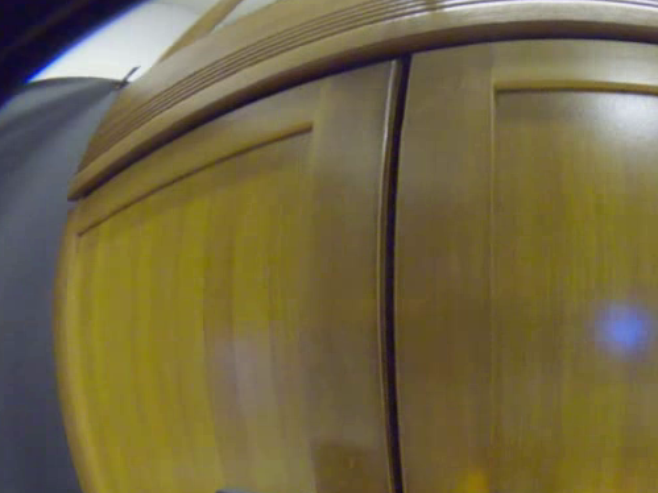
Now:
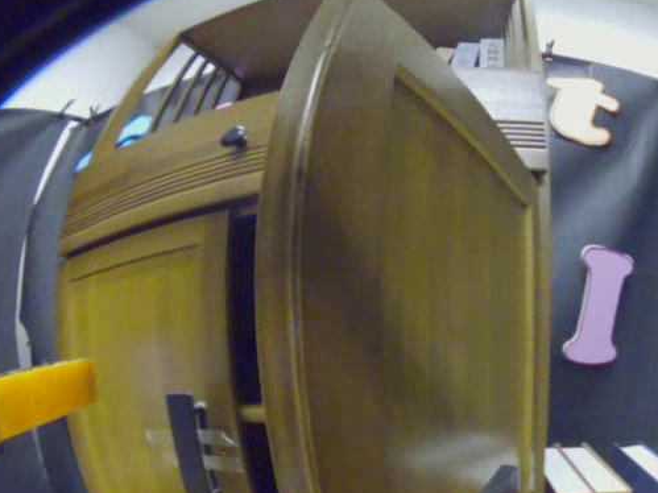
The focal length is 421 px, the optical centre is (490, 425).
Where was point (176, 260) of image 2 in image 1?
[258, 163]
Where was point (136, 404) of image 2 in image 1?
[169, 468]
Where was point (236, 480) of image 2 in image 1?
out of view
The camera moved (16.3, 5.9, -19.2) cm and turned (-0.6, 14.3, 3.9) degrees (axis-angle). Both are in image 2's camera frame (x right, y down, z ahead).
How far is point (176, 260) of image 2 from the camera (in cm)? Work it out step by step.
In image 1: (258, 163)
Lens distortion: too large to triangulate
Estimated depth ≈ 27.5 cm
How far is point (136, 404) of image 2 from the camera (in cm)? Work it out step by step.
In image 1: (169, 468)
Lens distortion: too large to triangulate
Estimated depth ≈ 31.1 cm
